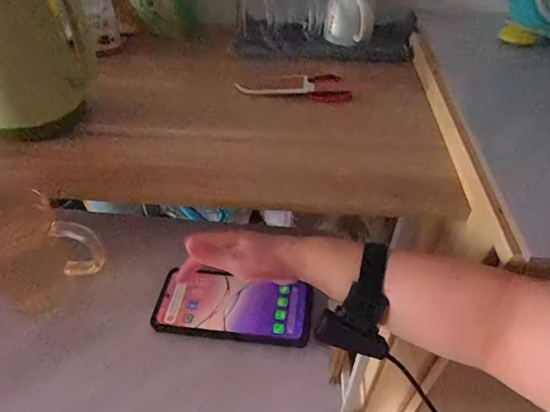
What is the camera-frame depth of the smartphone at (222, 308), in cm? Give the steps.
Edges: (157, 299), (311, 317)
Actual size across the line of sight: about 16.3 cm
Size in the image = sqrt((311 - 157)^2 + (317 - 299)^2) = 155 px
Focal length: about 420 px
Depth = focal length * actual size / size in the image = 420 * 16.3 / 155 = 44.2 cm
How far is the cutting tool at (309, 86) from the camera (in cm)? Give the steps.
Edges: (236, 89), (349, 90)
Actual size across the line of sight: about 16.9 cm
Size in the image = sqrt((349 - 236)^2 + (90 - 89)^2) = 113 px
Depth = focal length * actual size / size in the image = 420 * 16.9 / 113 = 62.8 cm
